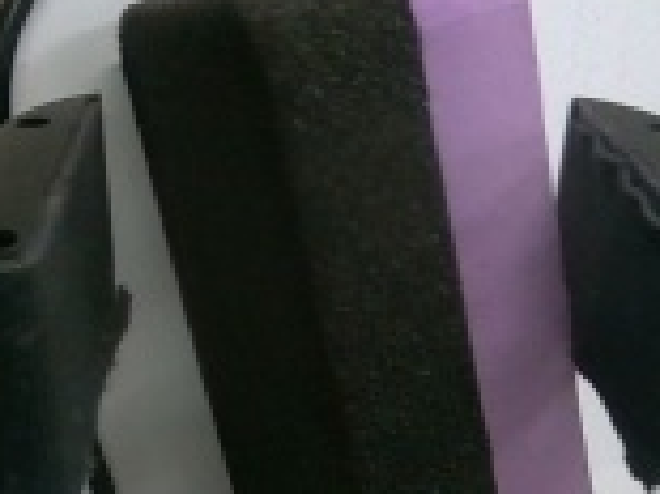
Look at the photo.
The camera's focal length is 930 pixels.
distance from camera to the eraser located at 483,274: 10 centimetres
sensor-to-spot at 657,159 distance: 10 centimetres
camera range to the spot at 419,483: 10 centimetres
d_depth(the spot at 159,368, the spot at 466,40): 4 centimetres
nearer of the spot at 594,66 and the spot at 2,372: the spot at 2,372
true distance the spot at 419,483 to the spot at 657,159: 4 centimetres
